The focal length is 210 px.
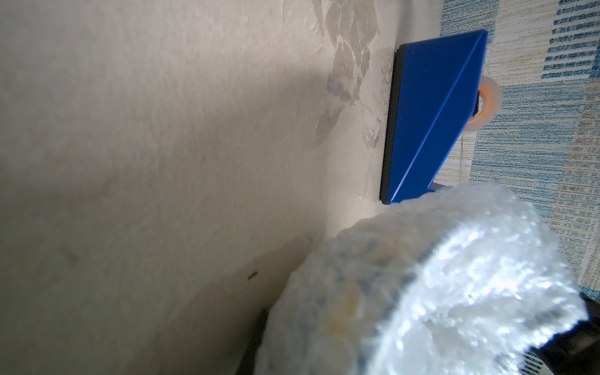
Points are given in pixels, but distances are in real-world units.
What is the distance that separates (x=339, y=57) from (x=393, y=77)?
0.116 metres

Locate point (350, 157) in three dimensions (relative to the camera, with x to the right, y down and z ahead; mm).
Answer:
(37, -16, 136)

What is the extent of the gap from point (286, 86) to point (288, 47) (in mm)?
13

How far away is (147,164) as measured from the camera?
0.047 meters

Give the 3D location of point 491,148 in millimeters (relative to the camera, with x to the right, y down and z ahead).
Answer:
(488, -80, 513)

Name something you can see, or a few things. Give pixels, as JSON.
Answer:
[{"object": "bowl", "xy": [344, 302]}]

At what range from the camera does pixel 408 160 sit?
201mm

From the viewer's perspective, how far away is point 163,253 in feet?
0.173

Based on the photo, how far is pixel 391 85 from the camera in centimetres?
19.2

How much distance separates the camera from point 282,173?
0.275 ft

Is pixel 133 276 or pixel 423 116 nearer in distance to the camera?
pixel 133 276

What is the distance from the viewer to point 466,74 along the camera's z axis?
0.186 meters

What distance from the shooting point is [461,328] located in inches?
3.08

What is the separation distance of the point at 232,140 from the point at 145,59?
26 millimetres

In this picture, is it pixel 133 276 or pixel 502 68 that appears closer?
pixel 133 276

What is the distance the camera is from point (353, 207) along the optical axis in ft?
0.510

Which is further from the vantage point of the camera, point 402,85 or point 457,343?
point 402,85

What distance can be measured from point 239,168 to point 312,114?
0.045 metres
